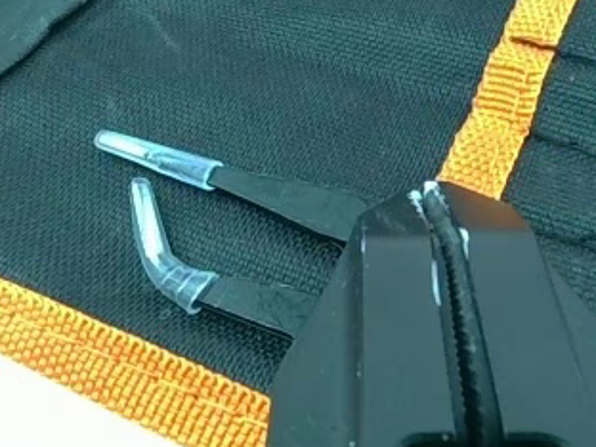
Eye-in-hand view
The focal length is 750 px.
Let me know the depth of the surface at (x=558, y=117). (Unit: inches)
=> roughly 4.4 in
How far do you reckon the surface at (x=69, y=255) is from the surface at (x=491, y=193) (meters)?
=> roughly 0.063 m
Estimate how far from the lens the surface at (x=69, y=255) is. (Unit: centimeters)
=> roughly 11.5 cm
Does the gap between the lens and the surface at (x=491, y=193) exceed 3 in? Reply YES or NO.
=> YES
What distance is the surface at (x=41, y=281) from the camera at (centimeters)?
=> roughly 11.2 cm
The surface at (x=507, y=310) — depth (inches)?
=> roughly 2.7 in
